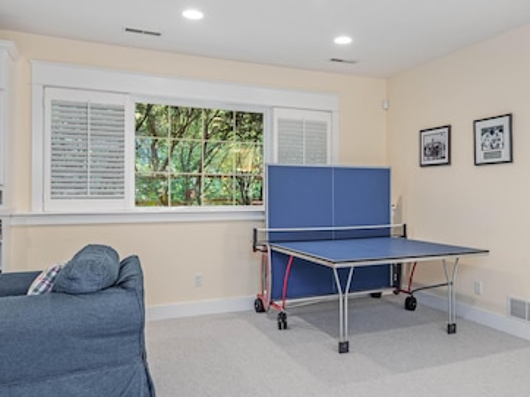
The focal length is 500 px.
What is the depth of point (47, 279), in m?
2.760
